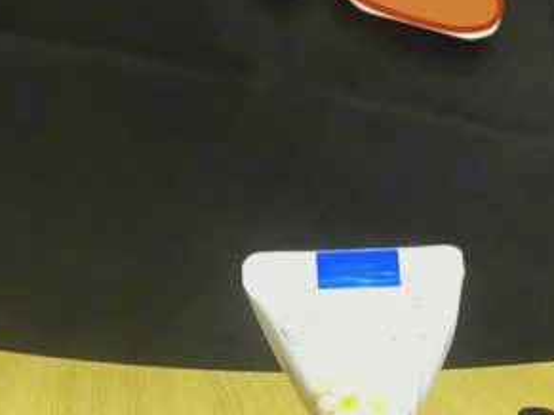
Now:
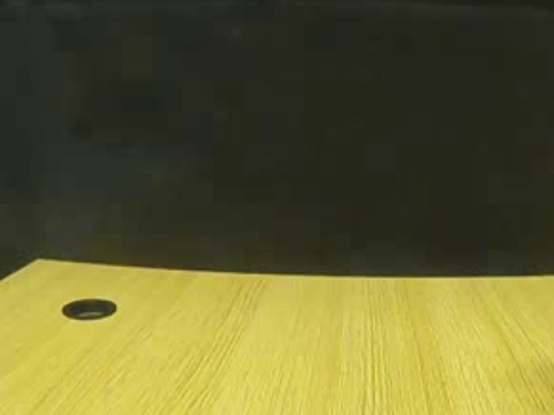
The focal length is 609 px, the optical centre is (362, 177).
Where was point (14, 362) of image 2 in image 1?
out of view
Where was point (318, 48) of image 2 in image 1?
out of view
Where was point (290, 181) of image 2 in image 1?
out of view
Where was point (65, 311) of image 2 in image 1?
out of view
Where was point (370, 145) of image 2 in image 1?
out of view
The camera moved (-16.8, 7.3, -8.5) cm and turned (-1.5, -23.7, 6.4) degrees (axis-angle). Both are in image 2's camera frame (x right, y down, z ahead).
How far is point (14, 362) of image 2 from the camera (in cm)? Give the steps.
Same point in image 1: out of view, so can't triangulate
Depth ≈ 42.0 cm
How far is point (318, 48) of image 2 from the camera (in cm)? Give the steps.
Same point in image 1: out of view, so can't triangulate
Depth ≈ 58.1 cm
